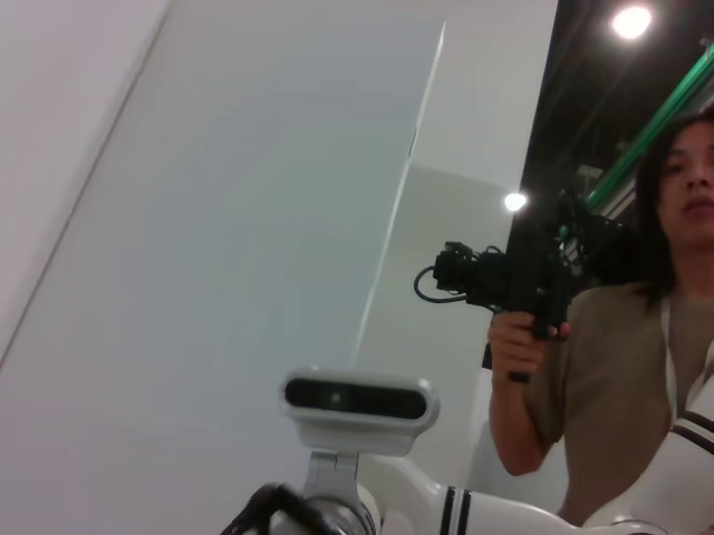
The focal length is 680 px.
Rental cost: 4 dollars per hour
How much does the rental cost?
4 dollars per hour
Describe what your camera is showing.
The view looks up past a white robot arm with a camera mounted on it, toward white panels and a long-haired person in a brownish T-shirt holding up a black device.
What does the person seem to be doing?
Holding up a black handheld device
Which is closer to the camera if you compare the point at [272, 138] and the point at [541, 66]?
The point at [272, 138] is the nearer one.
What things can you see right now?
I can see a person holding a black handheld device, a white robot arm with a camera on it, white wall panels, and ceiling lights.
